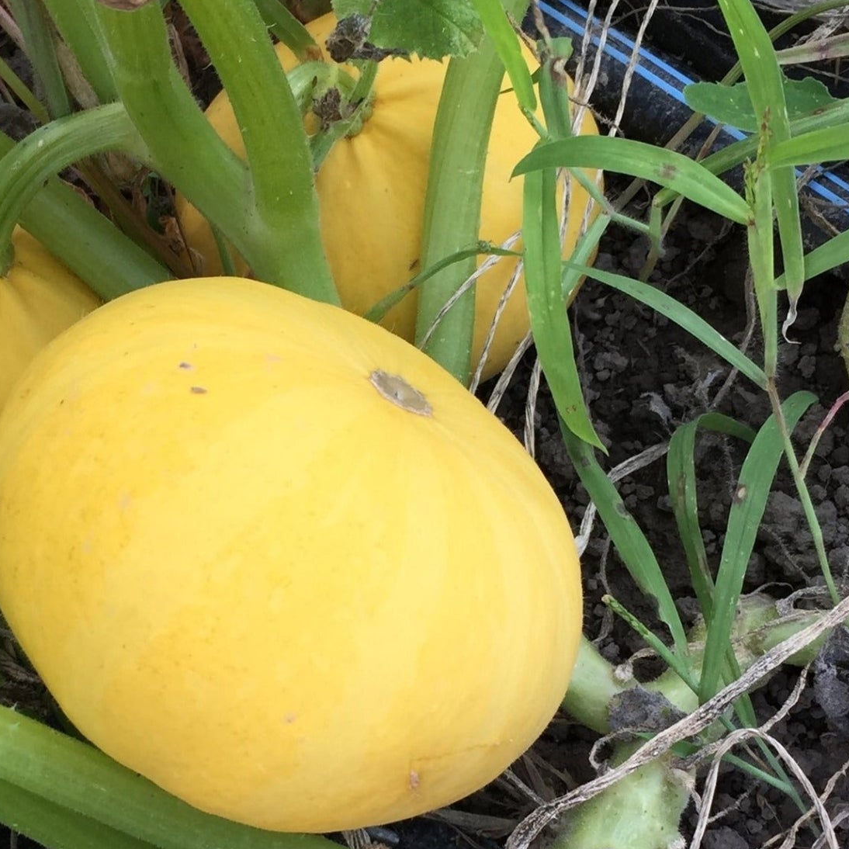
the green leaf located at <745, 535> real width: 1 cm
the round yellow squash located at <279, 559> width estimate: 20 cm
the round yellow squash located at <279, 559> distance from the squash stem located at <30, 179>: 21 cm
